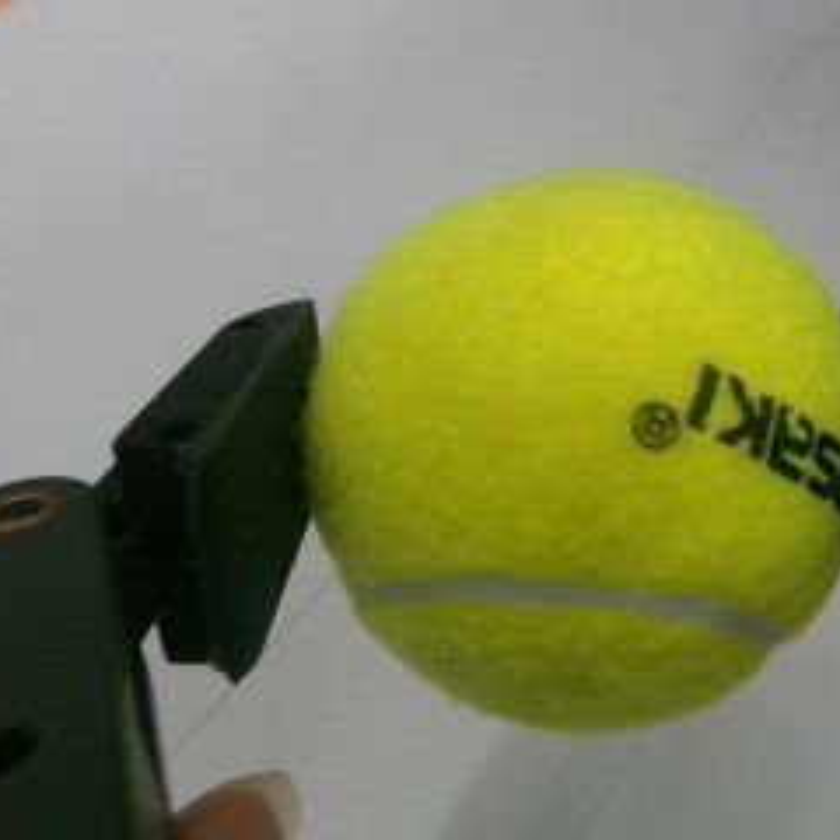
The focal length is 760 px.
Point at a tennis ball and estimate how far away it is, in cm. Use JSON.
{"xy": [586, 411], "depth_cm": 7.8}
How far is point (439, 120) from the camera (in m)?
0.30
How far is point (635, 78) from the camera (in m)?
0.32
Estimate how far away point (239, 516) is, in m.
0.08
